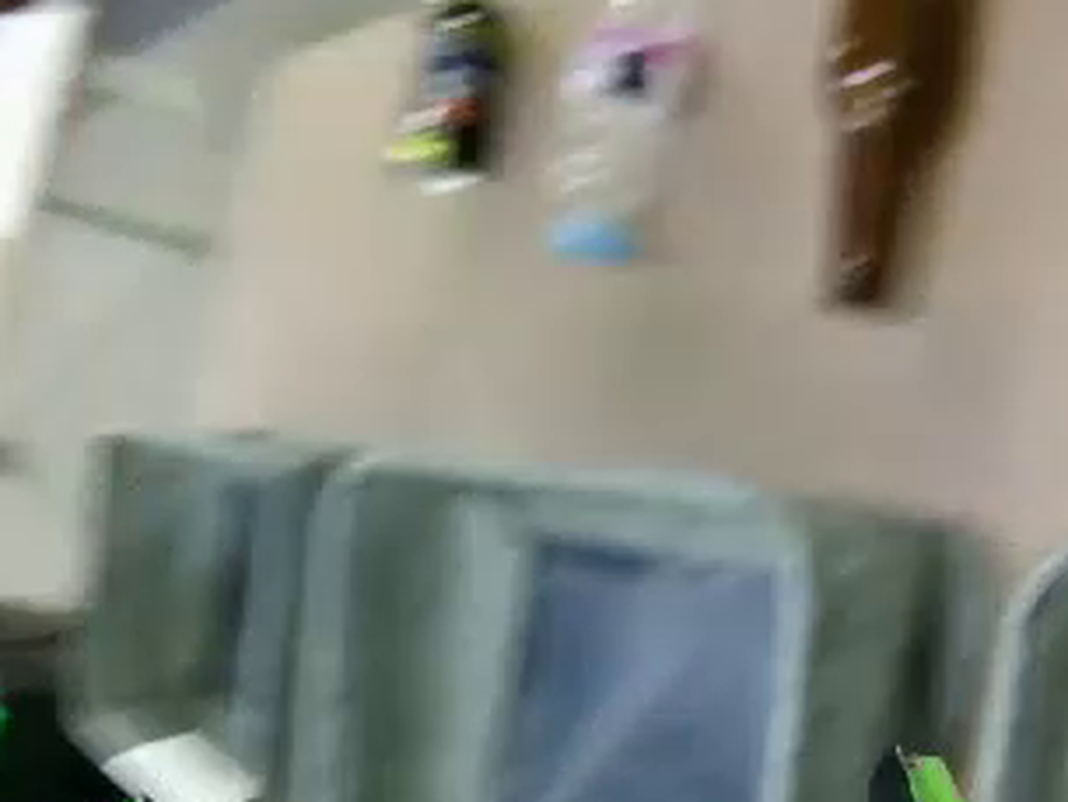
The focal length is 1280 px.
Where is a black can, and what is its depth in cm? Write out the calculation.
Location: (449, 124)
Opposite edges: (417, 80), (498, 103)
Size in the image = √((498 − 417)² + (103 − 80)²) = 84 px
Physical size ≈ 5.1 cm
Depth = focal length × physical size ÷ size in the image = 1280 × 5.1 ÷ 84 = 77.7 cm
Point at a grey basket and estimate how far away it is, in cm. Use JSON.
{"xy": [432, 593], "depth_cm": 64.4}
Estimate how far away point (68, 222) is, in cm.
280.1
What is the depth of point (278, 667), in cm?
66.9
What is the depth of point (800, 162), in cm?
55.4
